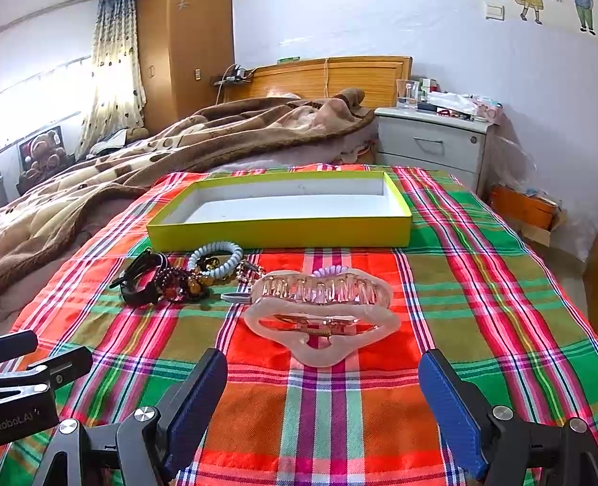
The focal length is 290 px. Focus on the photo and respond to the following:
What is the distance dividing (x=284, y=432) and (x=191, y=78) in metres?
2.322

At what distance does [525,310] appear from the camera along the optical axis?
0.610 ft

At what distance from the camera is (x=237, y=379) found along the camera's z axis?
0.160 metres

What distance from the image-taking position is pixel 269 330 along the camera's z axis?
0.174m

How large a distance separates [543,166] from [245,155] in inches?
48.46

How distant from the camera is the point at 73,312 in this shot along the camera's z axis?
0.222m

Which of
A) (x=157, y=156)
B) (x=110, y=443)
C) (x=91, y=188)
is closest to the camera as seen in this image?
(x=110, y=443)

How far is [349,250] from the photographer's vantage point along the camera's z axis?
0.921 ft

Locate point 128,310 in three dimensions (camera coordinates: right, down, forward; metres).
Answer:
(-0.153, 0.055, 0.225)

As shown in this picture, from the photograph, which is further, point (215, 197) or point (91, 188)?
point (91, 188)

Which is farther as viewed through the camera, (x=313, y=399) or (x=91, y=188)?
(x=91, y=188)

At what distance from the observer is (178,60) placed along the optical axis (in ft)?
5.610

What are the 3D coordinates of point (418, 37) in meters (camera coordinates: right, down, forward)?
(0.566, -1.059, 1.120)

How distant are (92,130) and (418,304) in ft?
9.003

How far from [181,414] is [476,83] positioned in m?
1.509

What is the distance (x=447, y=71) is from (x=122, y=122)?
8.351 feet

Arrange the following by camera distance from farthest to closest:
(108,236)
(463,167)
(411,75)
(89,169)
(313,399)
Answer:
(411,75) → (89,169) → (463,167) → (108,236) → (313,399)

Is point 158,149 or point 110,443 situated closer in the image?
point 110,443

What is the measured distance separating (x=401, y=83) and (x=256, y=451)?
3.698 feet

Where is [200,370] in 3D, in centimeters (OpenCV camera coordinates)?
(-3.4, 4.2, 8.9)

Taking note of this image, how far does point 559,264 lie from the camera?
3.100 ft

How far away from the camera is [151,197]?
48.8 cm

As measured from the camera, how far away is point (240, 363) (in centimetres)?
17.0
